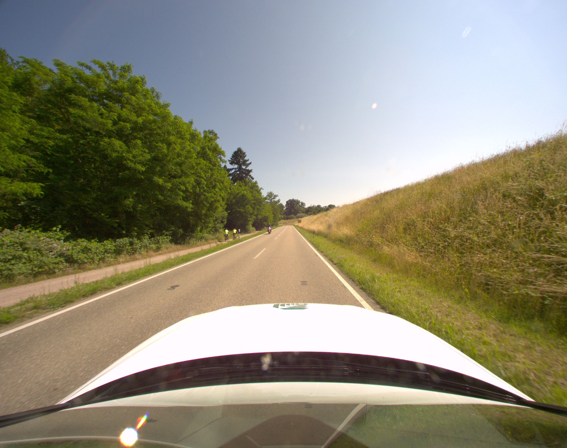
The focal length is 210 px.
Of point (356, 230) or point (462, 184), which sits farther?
point (356, 230)

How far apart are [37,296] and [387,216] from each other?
49.0 feet

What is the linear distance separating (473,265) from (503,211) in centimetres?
203

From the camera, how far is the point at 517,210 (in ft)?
17.6

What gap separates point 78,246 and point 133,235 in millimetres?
3512

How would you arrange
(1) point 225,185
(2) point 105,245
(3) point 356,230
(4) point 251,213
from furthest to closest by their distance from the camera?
(4) point 251,213, (1) point 225,185, (3) point 356,230, (2) point 105,245

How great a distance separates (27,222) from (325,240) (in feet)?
61.9

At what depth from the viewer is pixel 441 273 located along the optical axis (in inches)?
192

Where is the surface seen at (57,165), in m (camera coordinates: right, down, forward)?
(-16.61, -4.08, 15.34)

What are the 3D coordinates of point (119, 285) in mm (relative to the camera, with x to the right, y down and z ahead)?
(-4408, 1625, 5569)

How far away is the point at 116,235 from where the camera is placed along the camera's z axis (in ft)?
46.4

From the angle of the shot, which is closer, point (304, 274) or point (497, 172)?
point (304, 274)

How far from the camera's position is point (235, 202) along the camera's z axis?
148 ft

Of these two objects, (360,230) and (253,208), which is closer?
(360,230)

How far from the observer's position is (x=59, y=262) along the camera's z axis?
9.28 metres

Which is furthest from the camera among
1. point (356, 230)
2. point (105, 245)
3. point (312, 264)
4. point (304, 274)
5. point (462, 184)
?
point (356, 230)

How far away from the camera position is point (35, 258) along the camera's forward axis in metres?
8.71

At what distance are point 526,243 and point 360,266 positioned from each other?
3688 mm

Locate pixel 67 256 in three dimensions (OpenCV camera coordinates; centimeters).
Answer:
(-1020, 154, 982)

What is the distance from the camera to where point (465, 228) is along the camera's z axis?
6.52 metres

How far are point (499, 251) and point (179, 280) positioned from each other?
792 cm

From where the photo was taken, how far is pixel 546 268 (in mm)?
3661

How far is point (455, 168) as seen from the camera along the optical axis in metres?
13.7
